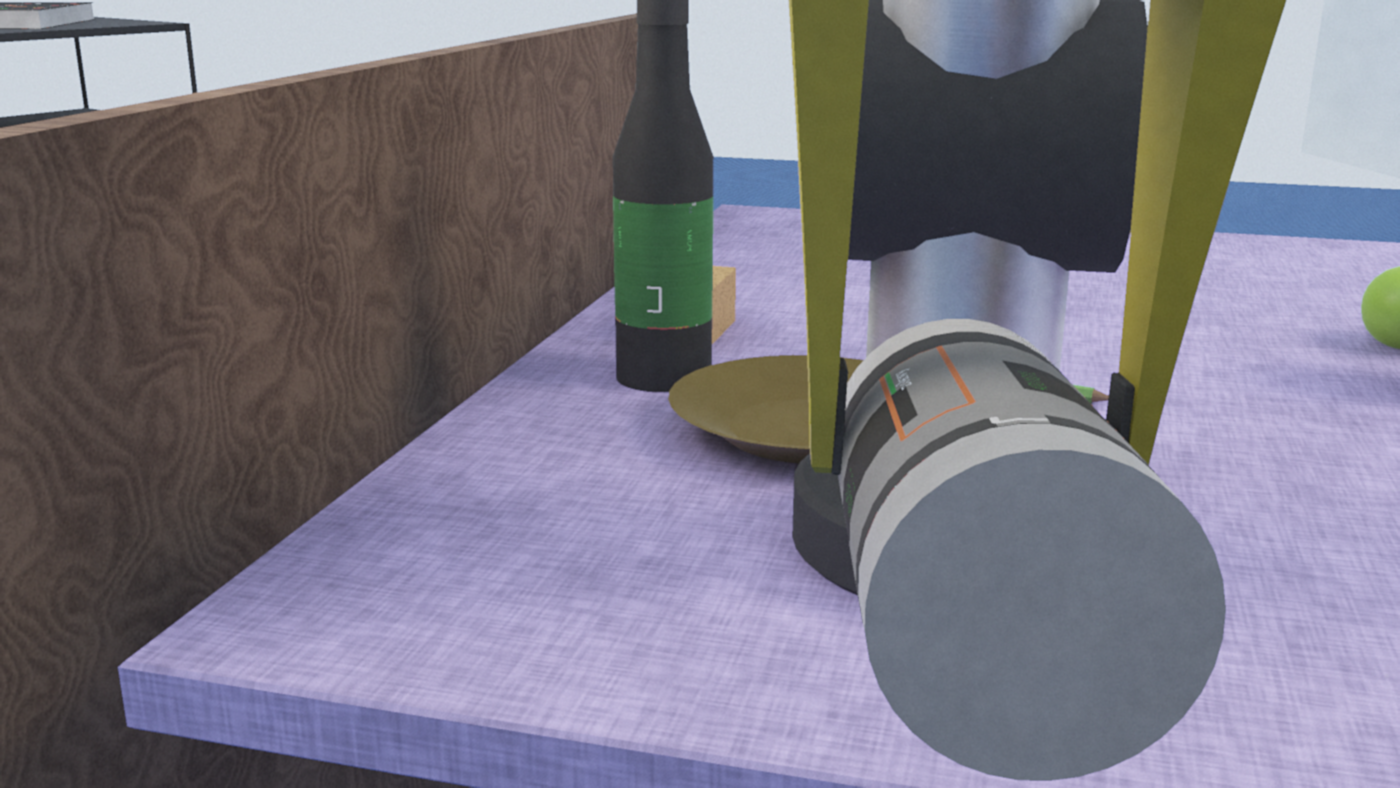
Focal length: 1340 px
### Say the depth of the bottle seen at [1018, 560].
Approx. 20.7 centimeters.

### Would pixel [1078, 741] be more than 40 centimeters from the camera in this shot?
No.

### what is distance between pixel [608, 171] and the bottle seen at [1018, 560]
Approx. 101.1 centimeters.

